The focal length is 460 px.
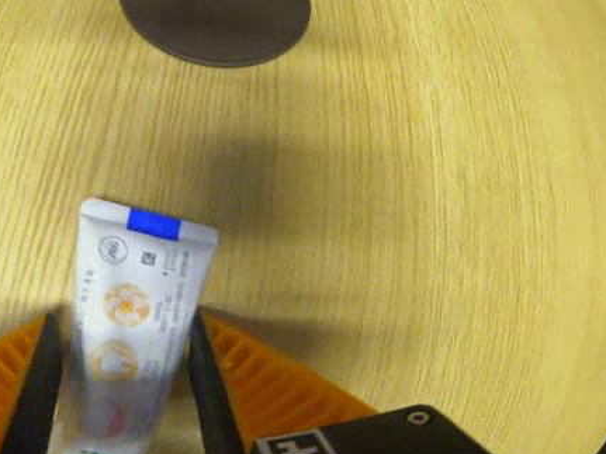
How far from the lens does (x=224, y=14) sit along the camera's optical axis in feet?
0.608

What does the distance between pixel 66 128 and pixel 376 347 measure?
164mm

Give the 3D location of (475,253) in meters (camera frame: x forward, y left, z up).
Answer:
(0.213, -0.087, -0.019)

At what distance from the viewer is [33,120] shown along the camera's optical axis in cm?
14.9

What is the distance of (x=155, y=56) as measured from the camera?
6.77 inches

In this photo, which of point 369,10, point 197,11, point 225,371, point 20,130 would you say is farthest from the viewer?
point 369,10

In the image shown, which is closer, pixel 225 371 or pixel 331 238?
pixel 225 371

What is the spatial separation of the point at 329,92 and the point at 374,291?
100 millimetres

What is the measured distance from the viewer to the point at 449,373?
199 millimetres

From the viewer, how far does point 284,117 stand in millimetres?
188

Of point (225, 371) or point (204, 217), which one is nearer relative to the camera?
point (225, 371)

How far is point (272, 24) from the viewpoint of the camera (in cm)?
19.3

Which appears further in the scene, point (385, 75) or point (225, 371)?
point (385, 75)

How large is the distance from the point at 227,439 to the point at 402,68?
0.202 m

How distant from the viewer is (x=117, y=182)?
15.8 centimetres

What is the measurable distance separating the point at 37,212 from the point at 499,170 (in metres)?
0.224

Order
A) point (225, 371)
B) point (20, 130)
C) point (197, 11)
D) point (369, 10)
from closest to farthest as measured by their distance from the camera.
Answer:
1. point (225, 371)
2. point (20, 130)
3. point (197, 11)
4. point (369, 10)

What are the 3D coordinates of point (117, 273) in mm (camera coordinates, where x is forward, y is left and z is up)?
(121, 52, -16)

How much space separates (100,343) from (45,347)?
16 millimetres

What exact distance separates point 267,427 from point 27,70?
0.574ft

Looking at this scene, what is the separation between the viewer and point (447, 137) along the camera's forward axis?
0.719ft

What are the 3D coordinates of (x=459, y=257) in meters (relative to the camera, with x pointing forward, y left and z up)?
(0.209, -0.076, -0.020)

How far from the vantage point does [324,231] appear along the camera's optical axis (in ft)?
0.607
